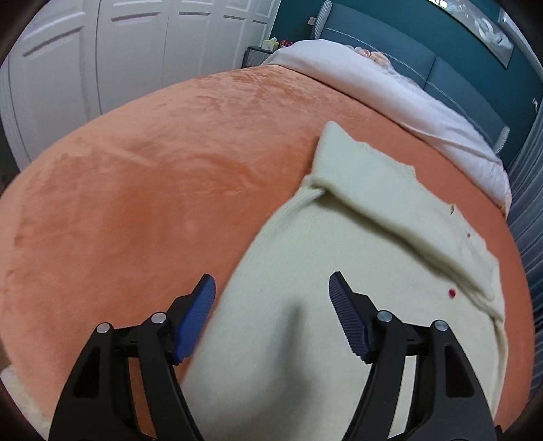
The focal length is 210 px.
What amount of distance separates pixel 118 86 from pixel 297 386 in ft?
3.554

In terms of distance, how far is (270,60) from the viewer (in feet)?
2.330

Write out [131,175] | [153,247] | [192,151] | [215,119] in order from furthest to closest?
1. [215,119]
2. [192,151]
3. [131,175]
4. [153,247]

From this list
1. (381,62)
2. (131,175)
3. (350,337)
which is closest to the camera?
(350,337)

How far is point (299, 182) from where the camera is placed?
0.768 ft

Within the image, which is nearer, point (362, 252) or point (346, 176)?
point (362, 252)

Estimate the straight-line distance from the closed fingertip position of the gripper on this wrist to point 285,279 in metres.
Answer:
0.016

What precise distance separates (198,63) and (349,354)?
141.9cm

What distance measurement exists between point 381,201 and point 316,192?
0.252 feet

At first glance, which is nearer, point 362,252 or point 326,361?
point 326,361

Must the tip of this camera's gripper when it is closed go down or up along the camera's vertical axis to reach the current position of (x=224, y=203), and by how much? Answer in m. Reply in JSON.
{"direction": "up", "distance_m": 0.051}

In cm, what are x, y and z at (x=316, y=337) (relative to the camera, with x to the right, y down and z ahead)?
(3.0, 7.7, 12.1)

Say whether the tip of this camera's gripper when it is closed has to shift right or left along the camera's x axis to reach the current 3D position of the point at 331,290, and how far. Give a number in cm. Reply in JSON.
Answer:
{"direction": "right", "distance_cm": 3.5}

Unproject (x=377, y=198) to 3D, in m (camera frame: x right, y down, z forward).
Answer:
(0.116, -0.025, 0.207)

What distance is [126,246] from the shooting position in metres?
0.130

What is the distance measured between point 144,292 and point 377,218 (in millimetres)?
216

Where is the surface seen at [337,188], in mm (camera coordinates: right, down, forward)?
(66, -33, 200)

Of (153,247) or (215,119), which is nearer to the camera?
(153,247)

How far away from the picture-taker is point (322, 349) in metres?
0.116

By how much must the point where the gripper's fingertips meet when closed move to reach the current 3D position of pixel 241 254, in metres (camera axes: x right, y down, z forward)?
(-0.023, -0.009, 0.028)

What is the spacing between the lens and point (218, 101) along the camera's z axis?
0.316m

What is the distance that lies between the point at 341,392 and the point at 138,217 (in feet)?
0.663

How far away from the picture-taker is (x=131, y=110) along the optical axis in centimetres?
24.1

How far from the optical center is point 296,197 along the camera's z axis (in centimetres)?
19.3

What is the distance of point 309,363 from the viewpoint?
108 mm

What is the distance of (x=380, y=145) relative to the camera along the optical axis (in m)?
0.414

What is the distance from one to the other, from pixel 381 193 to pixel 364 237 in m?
0.065
